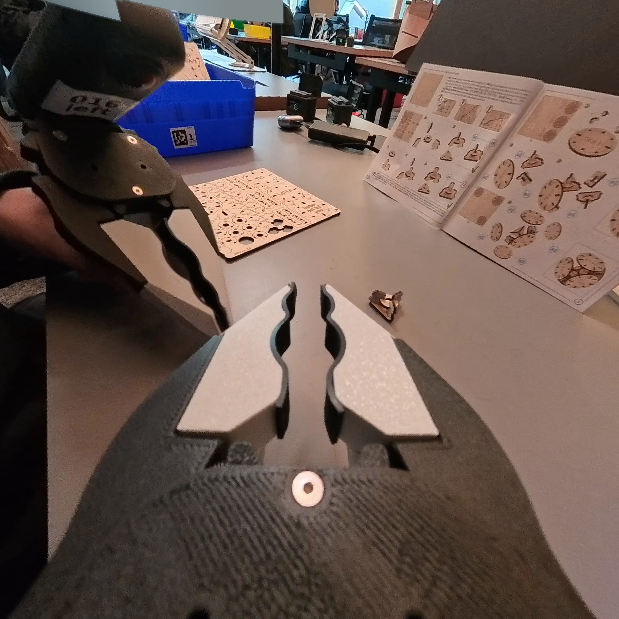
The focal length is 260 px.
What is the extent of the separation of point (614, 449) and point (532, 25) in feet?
1.435

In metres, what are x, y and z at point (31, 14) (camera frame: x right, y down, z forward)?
(-1.529, -1.623, 1.426)

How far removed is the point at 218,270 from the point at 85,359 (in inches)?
4.54

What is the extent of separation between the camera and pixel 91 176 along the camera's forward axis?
15.0cm

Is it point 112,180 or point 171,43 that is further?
point 112,180

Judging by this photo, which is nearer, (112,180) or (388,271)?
(112,180)

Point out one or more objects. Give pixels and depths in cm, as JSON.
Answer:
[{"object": "grey table", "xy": [435, 351], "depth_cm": 22.2}, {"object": "small wooden assembly", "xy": [386, 304], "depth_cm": 24.0}]

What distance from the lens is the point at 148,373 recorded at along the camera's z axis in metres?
0.186

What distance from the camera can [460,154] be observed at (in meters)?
0.342

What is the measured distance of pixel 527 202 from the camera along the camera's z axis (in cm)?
29.4

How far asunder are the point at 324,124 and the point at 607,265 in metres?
0.562

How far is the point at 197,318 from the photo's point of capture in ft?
0.575

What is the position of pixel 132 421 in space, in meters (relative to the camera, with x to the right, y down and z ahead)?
(-0.045, 0.028, 0.066)

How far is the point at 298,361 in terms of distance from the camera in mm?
204

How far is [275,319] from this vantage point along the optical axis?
0.104 meters

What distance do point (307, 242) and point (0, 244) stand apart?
25.9 centimetres

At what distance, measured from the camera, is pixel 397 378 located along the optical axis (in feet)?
0.256

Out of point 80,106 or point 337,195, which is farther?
point 337,195
